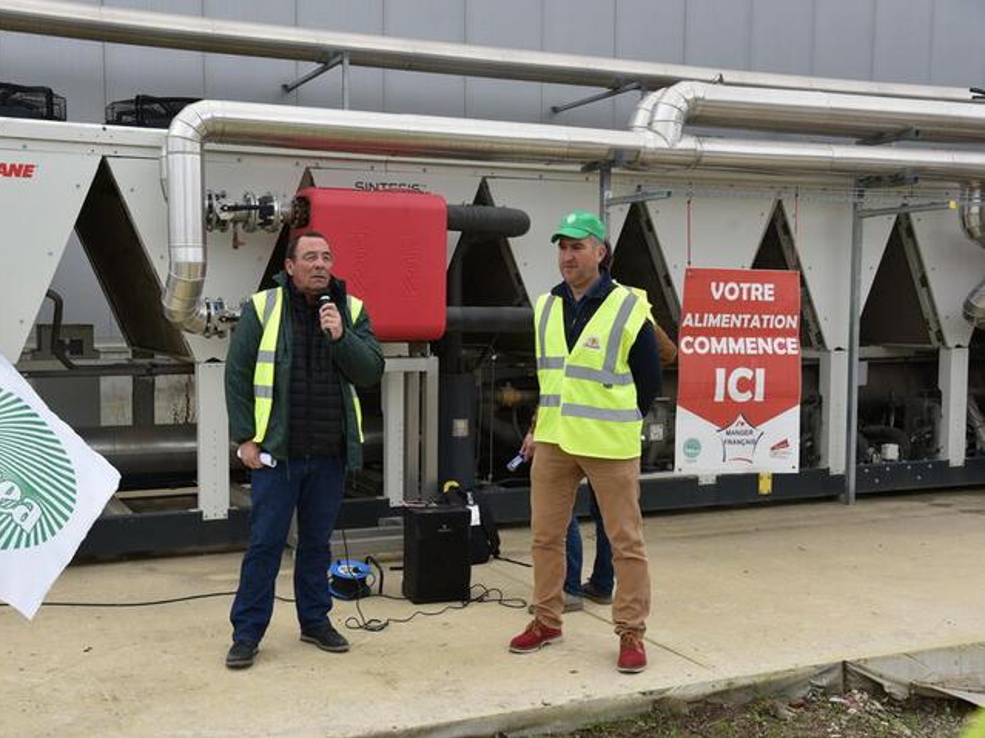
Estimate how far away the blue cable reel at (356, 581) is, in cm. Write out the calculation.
Opposite edges: (328, 578), (383, 578)
Physical span ~ 27.5 cm
Span in pixels = 383 - 328 = 55 px
Focal length ~ 1050 px
Distance = focal length * physical span / span in pixels = 1050 * 27.5 / 55 = 525.0 cm
